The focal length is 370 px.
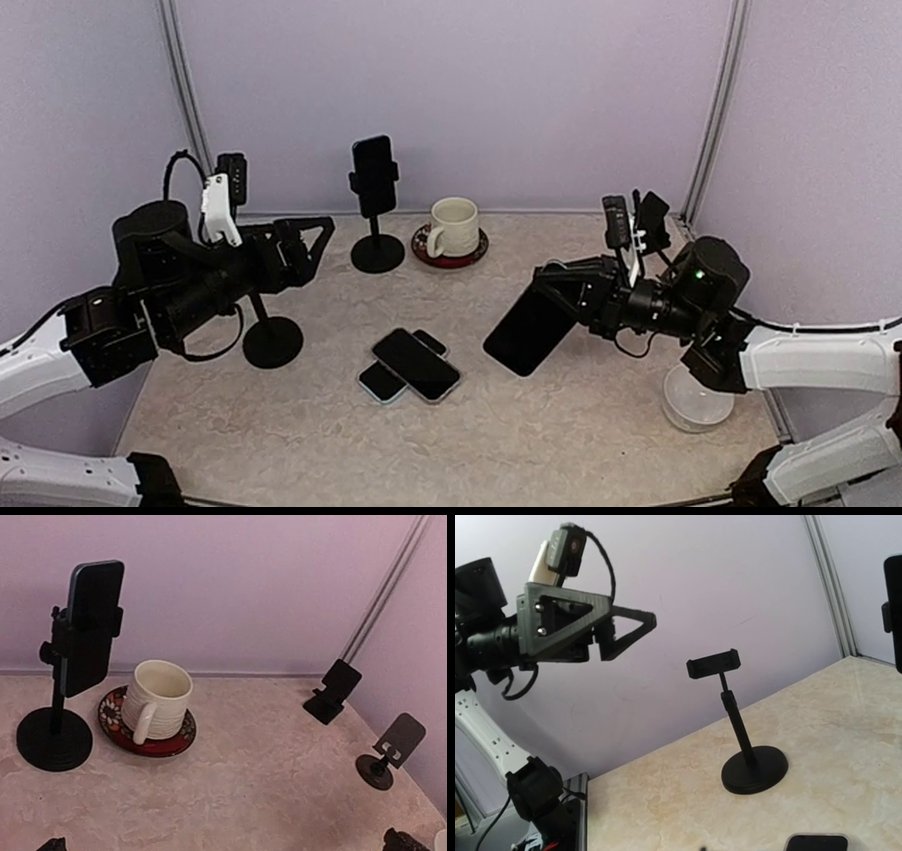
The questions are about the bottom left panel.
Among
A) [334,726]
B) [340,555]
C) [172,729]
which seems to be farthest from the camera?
[334,726]

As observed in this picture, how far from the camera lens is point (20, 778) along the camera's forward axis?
417 mm

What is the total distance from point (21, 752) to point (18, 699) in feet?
0.372

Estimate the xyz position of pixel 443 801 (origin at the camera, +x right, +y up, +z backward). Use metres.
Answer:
(0.522, -0.283, -0.738)

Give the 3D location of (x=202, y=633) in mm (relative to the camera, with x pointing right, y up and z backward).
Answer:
(-41, 98, -726)

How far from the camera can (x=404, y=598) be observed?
83.9 centimetres

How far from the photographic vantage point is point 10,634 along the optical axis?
0.538m

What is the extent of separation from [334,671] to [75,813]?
0.597m

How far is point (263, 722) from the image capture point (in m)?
0.709

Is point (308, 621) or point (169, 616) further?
point (308, 621)

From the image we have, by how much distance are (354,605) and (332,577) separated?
135 mm

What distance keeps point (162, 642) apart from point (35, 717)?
290 mm

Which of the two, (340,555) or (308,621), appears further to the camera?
(308,621)

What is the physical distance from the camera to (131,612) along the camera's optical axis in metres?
0.624

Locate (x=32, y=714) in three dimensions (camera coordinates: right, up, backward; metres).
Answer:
(-0.279, -0.047, -0.490)

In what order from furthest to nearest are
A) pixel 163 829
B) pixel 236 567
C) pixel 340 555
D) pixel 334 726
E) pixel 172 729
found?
pixel 334 726 → pixel 340 555 → pixel 236 567 → pixel 172 729 → pixel 163 829

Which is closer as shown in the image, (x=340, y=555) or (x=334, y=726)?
(x=340, y=555)

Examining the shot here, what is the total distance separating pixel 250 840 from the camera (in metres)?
0.480

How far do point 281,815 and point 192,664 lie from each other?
367 millimetres

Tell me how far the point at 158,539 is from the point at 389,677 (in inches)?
26.11

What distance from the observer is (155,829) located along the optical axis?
0.442 metres

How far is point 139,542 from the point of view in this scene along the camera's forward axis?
0.545 metres

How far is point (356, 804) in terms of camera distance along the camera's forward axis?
61.3 cm
